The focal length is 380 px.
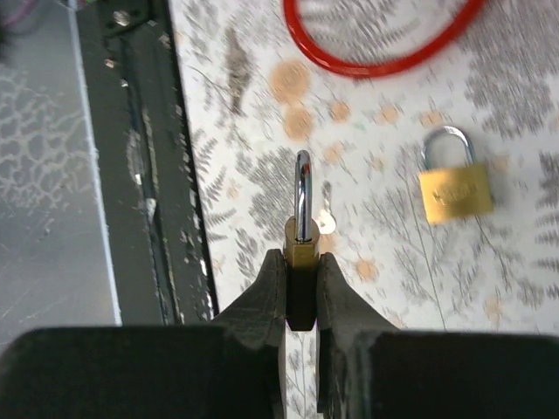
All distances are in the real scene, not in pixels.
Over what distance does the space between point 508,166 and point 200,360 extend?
0.30 metres

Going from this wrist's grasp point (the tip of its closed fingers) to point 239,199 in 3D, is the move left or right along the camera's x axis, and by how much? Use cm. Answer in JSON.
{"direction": "left", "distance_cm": 4.8}

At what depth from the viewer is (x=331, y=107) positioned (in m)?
0.33

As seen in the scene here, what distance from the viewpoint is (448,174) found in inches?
10.81

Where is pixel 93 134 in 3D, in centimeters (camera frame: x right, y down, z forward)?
(-20.9, -8.4, 44.3)

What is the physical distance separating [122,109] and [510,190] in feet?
1.27

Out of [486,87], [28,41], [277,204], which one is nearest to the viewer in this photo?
[486,87]

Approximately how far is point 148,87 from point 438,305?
1.175 feet

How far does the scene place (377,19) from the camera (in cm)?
31.3

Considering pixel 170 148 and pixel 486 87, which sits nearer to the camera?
pixel 486 87

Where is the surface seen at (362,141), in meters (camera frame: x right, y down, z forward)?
(0.071, -0.058, 0.318)

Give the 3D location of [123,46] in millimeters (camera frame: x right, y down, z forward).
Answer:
(-169, -178, 425)

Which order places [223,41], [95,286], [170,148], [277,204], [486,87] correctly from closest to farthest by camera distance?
1. [486,87]
2. [277,204]
3. [223,41]
4. [170,148]
5. [95,286]

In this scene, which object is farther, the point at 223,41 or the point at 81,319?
the point at 81,319

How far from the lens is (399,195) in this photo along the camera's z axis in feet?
1.00

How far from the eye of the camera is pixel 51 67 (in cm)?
47.2

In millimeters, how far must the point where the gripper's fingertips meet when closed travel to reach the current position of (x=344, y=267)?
184

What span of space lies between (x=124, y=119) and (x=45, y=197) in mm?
152

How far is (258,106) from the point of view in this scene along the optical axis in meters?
0.36

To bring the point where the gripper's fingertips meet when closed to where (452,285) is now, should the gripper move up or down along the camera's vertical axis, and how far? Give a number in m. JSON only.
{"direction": "down", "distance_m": 0.040}

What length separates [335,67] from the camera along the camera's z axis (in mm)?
319

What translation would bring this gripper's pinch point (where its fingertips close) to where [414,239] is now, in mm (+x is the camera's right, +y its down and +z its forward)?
(100, 5, 152)

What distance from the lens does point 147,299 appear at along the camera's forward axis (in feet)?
1.34

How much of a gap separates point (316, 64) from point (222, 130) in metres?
0.11

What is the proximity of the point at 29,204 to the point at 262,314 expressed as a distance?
19.94 inches

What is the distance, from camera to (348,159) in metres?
0.32

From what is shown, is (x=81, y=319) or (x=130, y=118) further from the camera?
(x=81, y=319)
